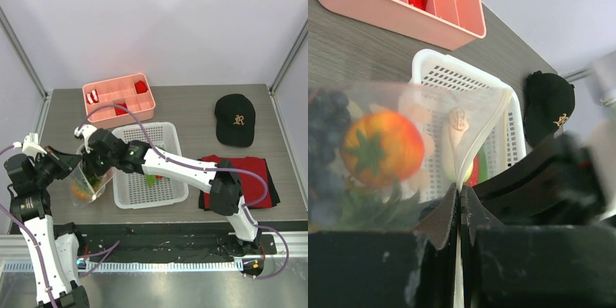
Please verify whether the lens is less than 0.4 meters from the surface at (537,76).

no

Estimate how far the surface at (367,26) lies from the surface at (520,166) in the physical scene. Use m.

Approximately 0.387 meters.

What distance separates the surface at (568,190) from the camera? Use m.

Close to 0.127 meters.

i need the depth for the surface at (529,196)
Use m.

Looks like 0.142 meters.

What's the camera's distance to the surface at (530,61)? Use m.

About 0.861 meters from the camera.

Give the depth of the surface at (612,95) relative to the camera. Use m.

Roughly 0.102 meters.

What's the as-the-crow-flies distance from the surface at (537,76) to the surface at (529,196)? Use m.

Roughly 0.704 meters.

